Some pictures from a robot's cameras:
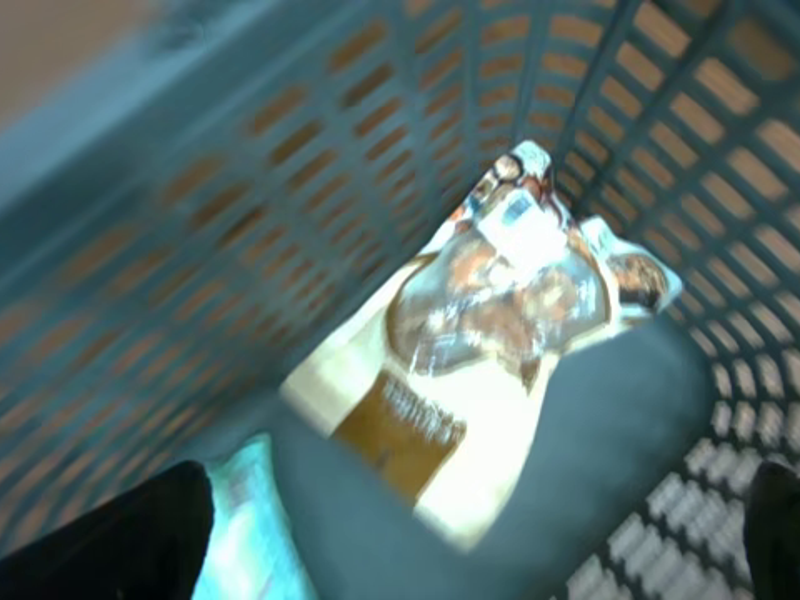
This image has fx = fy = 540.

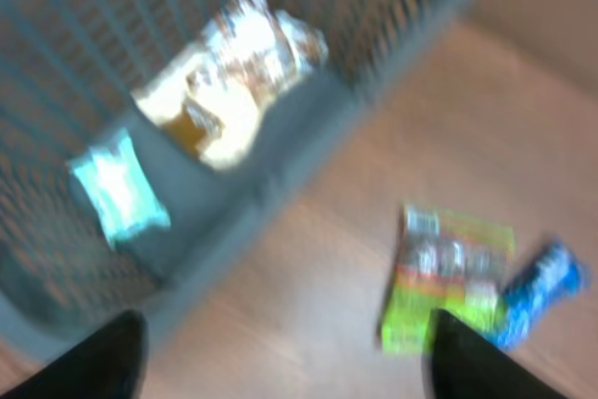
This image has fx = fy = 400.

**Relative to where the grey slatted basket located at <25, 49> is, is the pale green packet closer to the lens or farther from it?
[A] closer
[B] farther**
[B] farther

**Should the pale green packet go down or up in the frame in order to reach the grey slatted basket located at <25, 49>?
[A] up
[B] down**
[A] up

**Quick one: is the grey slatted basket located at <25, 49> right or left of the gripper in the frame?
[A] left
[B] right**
[A] left

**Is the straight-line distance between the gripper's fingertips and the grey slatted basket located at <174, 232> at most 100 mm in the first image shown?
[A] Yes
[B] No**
[B] No

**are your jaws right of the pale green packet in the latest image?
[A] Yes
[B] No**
[A] Yes

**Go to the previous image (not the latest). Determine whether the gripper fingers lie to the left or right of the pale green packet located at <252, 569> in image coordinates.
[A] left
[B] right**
[B] right

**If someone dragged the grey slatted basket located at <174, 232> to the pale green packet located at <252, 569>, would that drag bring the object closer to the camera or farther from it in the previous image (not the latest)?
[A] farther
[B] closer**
[A] farther

